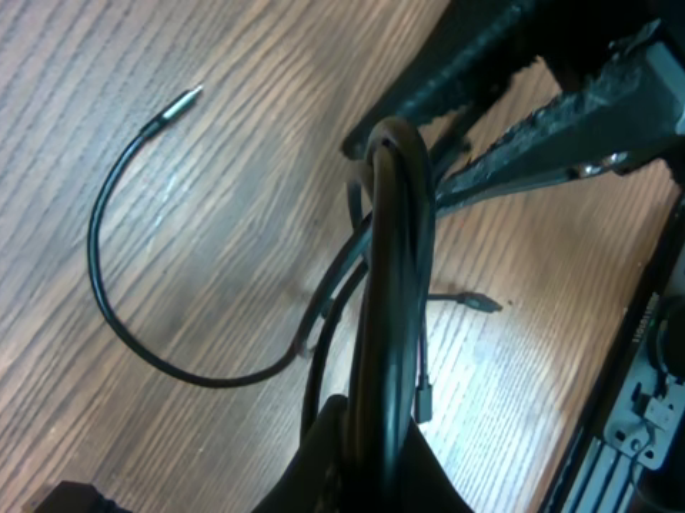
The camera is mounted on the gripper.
What's the range from the camera to point column 665, row 341? Use centimeters. Use a full sentence. The z-distance from the camera to point column 665, row 341 is 33.4 cm.
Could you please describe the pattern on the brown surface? It has a streaky wood-grain pattern of darker and lighter lines.
If I drew a straight line from the point at pixel column 189, row 97 to point column 321, row 439, how long would it be? Use centimeters. Use a full sentence. The Euclidean distance from the point at pixel column 189, row 97 to point column 321, row 439 measures 24.7 cm.
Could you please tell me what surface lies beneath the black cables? The black cables are above a wooden surface.
Which one is deeper in the image, point column 73, row 242 or point column 600, row 260? Use a full sentence. Measured from the camera, the farther of point column 600, row 260 and point column 73, row 242 is point column 600, row 260.
How far is the point at pixel column 189, row 97 from me, looking through this camera? Use centimeters. Use a full sentence. The estimated depth of the point at pixel column 189, row 97 from the camera is 27.2 cm.
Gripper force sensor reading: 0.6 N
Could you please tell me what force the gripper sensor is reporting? The gripper force sensor is reporting 0.6 N.
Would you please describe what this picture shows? A bundle of black cables with connectors at their ends is seen close up near dark gripper jaws, above a brown wood-grain surface, with part of some equipment at the right edge.
